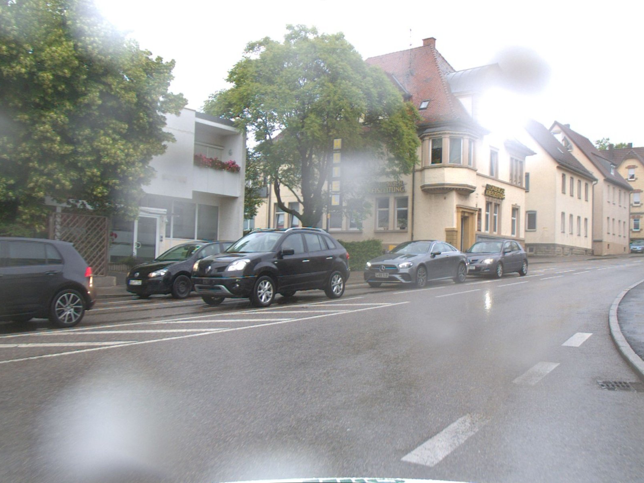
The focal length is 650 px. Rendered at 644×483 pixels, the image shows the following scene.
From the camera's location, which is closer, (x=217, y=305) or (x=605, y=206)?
(x=217, y=305)

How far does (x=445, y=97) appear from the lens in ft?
133

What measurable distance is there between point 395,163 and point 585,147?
1545 inches

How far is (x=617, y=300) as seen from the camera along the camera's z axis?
14.4 meters

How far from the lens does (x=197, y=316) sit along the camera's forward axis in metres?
11.7

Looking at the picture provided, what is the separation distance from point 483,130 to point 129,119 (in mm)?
24253

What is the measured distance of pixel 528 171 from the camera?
5395cm

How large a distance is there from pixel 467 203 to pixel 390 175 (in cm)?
523

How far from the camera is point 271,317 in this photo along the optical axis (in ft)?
38.2

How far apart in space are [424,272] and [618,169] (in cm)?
5939

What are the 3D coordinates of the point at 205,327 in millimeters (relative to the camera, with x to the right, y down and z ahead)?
(-1839, 1302, 10294)

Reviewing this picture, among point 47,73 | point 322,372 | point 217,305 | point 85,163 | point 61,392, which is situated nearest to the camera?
point 61,392

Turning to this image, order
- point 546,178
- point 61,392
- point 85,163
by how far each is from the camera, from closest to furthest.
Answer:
point 61,392
point 85,163
point 546,178

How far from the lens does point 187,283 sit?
56.1ft

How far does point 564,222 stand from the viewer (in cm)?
5407

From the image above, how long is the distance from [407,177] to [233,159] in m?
12.6

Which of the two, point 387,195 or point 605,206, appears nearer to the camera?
point 387,195

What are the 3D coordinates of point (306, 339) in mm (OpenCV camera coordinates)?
(-217, 1332, 9281)

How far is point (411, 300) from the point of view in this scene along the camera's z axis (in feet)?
49.3

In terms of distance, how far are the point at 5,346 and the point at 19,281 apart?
2.01 meters

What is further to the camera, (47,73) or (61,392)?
(47,73)

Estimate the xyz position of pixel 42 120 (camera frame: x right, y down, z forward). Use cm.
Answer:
(-783, -322, 1816)

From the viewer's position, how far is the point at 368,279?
2035 centimetres
